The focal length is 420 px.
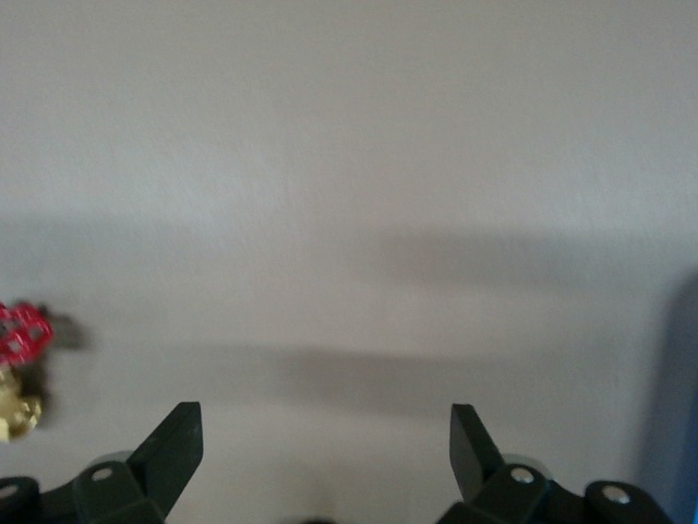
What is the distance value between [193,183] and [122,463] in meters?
0.163

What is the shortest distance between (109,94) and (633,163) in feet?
0.960

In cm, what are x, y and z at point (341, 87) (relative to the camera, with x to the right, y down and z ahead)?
(-0.6, -9.8, 23.0)

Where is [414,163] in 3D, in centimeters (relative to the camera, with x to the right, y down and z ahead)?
(3.4, -5.7, 23.3)

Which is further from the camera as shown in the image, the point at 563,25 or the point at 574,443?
the point at 574,443

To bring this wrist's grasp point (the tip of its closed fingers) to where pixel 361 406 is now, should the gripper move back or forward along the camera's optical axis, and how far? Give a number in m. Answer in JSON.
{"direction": "forward", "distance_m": 0.084}

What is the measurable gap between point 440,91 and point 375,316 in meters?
0.129

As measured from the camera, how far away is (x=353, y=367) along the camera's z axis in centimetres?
24.6

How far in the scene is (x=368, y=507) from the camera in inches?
9.99

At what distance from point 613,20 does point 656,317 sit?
16.4cm

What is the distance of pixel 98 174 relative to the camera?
23.8cm

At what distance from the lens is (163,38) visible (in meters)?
0.230

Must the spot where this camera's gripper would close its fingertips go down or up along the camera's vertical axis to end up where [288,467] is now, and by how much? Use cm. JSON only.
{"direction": "down", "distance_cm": 5.8}

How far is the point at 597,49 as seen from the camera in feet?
0.738

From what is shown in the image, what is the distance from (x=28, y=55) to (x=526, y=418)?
1.144 ft

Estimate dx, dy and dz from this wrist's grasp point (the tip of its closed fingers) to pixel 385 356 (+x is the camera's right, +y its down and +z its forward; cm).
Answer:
(2.9, -1.0, 8.0)

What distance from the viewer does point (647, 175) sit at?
231 mm

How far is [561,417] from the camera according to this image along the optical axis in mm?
245

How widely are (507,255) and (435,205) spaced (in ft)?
0.162

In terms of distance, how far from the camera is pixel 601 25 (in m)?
0.224

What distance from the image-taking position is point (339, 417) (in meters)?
0.249

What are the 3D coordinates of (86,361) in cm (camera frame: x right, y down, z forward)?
(-15.8, 5.7, 25.0)

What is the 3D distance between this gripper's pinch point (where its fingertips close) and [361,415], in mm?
89

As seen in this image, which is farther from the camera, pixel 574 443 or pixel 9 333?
pixel 574 443
